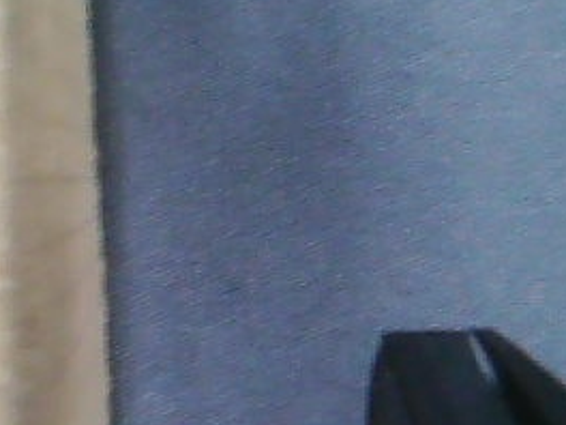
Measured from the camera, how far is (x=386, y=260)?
29.8 centimetres

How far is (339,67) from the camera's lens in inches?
11.70

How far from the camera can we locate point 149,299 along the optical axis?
0.949 ft

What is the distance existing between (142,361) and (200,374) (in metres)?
0.016

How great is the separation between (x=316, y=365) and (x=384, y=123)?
6.9 centimetres

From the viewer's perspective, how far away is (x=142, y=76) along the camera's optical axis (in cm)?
29.1

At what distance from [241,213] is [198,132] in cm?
2.5

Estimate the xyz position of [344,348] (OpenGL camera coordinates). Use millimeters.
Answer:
(16, -37, -297)

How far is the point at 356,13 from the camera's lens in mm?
297

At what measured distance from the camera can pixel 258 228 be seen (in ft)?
0.967

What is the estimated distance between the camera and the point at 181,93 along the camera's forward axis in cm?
29.2

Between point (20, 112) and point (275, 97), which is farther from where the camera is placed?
point (275, 97)

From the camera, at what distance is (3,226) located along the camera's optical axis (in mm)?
111

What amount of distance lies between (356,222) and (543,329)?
5.6cm

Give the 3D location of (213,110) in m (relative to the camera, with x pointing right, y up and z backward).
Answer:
(-0.019, 0.028, -0.294)

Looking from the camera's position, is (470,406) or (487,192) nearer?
(470,406)

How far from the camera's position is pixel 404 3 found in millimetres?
298

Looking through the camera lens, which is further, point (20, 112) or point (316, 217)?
point (316, 217)

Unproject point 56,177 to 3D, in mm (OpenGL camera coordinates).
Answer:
(-29, 4, -135)
